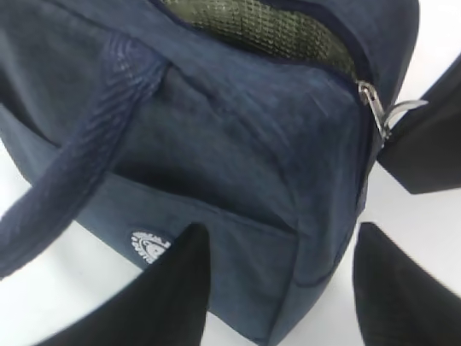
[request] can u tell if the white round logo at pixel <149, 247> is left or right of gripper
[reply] left
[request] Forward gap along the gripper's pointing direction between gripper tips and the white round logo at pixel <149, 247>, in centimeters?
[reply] 6.9 centimeters
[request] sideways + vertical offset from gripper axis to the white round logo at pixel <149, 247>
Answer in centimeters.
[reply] left by 6.2 centimeters, then down by 4.7 centimeters
